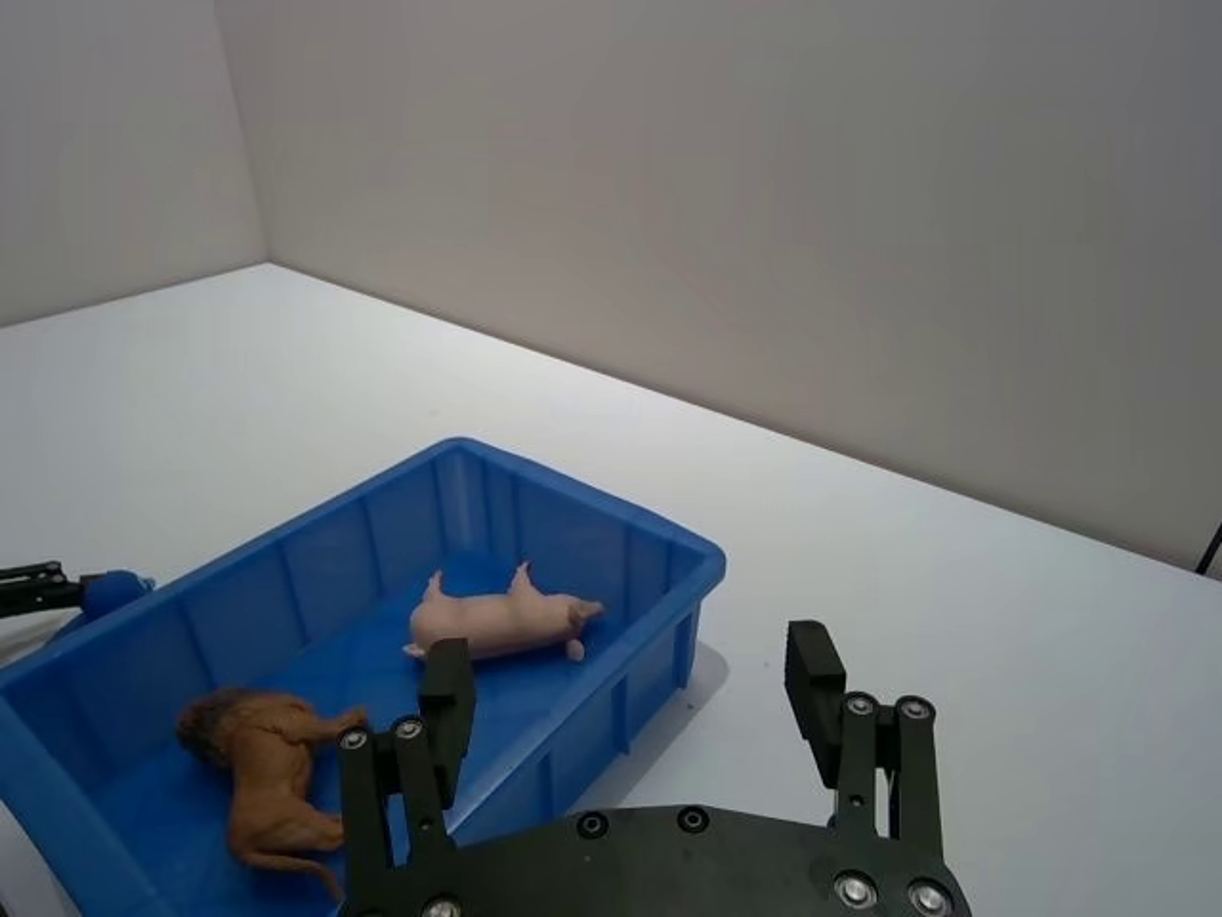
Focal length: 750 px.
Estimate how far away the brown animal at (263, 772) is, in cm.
28.2
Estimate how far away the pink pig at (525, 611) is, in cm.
36.5
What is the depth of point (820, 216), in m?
0.491
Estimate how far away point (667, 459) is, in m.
0.541
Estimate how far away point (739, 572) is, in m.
0.437
